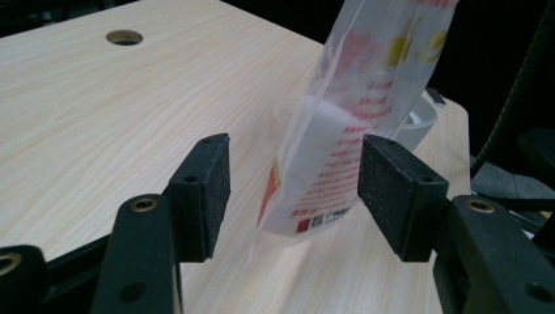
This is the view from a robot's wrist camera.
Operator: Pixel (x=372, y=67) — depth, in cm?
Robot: 10.6
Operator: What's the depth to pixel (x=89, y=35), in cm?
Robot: 39.8
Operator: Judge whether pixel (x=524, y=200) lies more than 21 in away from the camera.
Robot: yep
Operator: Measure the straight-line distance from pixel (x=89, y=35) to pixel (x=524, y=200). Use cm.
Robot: 164.0
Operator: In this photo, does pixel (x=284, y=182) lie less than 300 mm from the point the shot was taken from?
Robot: yep
